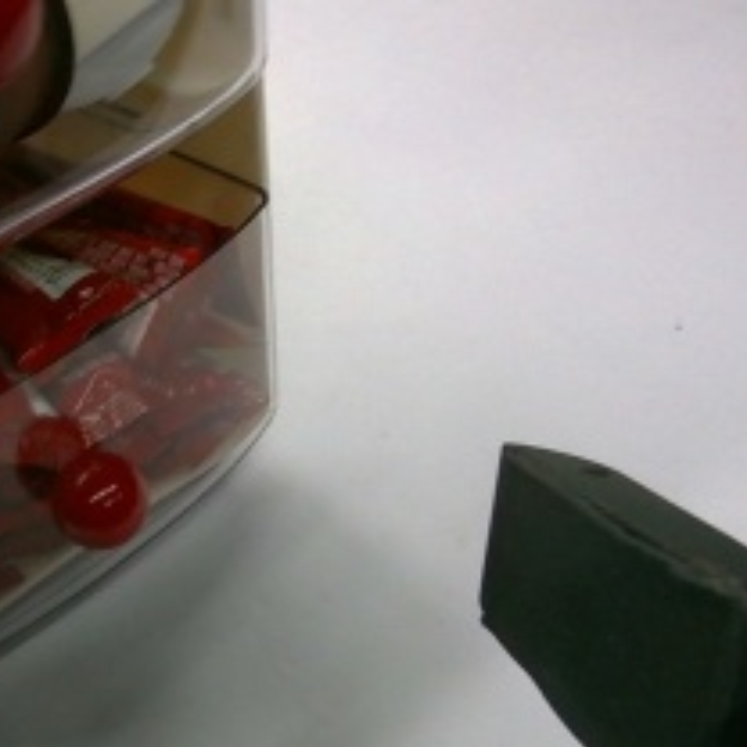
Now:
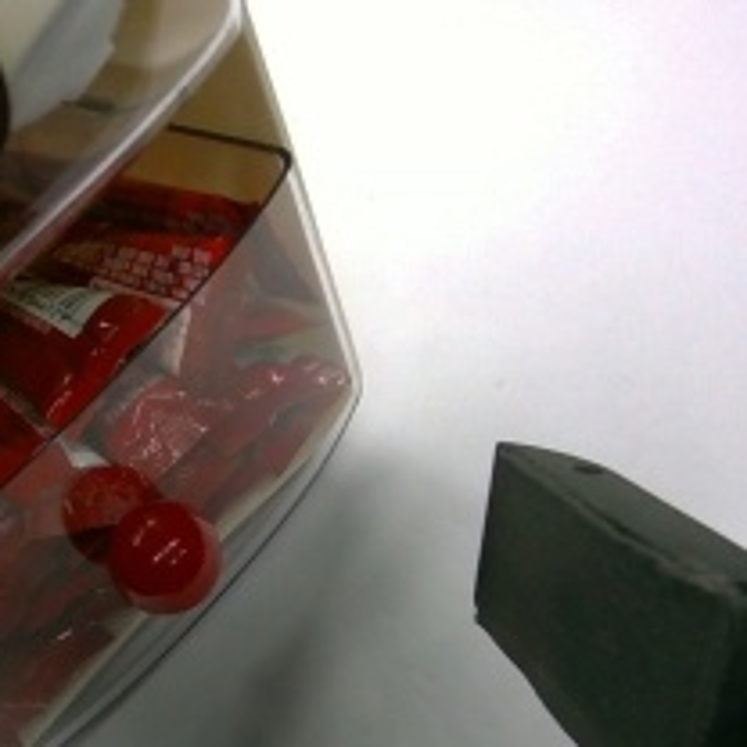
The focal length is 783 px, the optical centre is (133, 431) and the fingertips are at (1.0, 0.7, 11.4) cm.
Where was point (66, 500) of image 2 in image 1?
[22, 437]
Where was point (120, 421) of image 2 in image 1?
[75, 386]
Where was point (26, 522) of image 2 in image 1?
out of view
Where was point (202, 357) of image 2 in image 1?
[157, 347]
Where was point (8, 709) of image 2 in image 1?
out of view
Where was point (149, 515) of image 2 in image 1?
[94, 461]
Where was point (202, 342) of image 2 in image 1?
[160, 334]
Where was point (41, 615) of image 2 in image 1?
out of view
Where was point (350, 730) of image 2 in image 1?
[218, 696]
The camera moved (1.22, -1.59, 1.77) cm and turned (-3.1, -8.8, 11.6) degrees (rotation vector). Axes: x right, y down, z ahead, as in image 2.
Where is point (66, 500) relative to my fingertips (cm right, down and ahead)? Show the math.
Same point in image 1: (22, 437)
Lens distortion: small
With the camera's turn undone = (22, 437) rotated by (3.1, 8.8, -11.6) degrees = (141, 405)
Parallax in y = 405 − 500 = -95 px
Pixels from centre = 405 − 431 = -26 px
Depth = (focal length × move down − pixels from centre × move ahead) / parallax = (783 × (-1.59) − (-26) × 1.77) / (-95) = (-1244.97 − (-46.02)) / (-95) = -1198.95 / (-95) = 12.6 cm
Right of the camera = (x − centre x) × depth / focal length = (66 − 133) × 12.6 / 783 = -1.1 cm
Down from the camera = (y − centre y) × depth / focal length = (500 − 431) × 12.6 / 783 = 1.1 cm
From the fingertips = (right, down, depth) − fingertips = (-1.1, 1.1, 12.6) − (1.0, 0.7, 11.4) = (-2.1, 0.4, 1.2) cm
Is that point where the fingertips would close? maybe
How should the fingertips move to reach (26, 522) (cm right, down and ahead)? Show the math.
Same point in image 1: out of view, so can't triangulate
Estimated depth ≈ 12.5 cm
Right of the camera = (x − centre x) × depth / focal length = (26 − 133) × 12.5 / 783 = -1.7 cm
Down from the camera = (y − centre y) × depth / focal length = (522 − 431) × 12.5 / 783 = 1.5 cm
From the fingertips = (right, down, depth) − fingertips = (-1.7, 1.5, 12.5) − (1.0, 0.7, 11.4) = (-2.7, 0.8, 1.1) cm
Is that point where the fingertips would close? maybe
